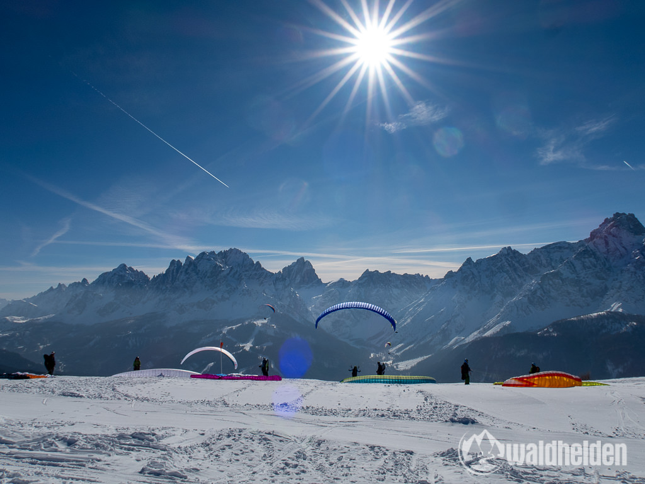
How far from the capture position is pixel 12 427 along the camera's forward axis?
459 inches

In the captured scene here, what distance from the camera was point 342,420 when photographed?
15.2m

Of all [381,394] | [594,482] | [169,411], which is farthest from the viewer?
[381,394]

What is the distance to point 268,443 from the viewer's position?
11406 millimetres

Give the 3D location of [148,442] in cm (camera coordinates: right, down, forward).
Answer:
(-522, 601, 1070)

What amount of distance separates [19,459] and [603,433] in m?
18.7

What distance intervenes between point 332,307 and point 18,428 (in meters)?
37.3

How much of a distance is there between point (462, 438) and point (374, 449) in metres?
3.54

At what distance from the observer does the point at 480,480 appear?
8.88 metres

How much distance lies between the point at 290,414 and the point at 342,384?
12.9 m

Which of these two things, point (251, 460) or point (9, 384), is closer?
point (251, 460)

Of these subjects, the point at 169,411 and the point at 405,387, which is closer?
the point at 169,411

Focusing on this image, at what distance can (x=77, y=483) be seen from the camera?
25.8 feet

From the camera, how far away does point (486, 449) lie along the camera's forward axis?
36.9 ft

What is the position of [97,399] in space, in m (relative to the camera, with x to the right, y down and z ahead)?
(-12.09, 8.47, 19.16)

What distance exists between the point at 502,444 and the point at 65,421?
51.2ft

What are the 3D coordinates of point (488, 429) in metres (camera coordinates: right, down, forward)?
(6.37, 7.20, 13.70)

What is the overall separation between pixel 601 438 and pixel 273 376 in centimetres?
2969

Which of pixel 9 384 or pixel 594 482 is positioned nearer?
pixel 594 482

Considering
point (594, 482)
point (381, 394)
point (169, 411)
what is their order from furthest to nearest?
point (381, 394) > point (169, 411) > point (594, 482)

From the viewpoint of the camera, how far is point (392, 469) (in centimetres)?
960

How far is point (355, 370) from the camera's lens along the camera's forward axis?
121 ft

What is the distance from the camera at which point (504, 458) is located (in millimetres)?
10422
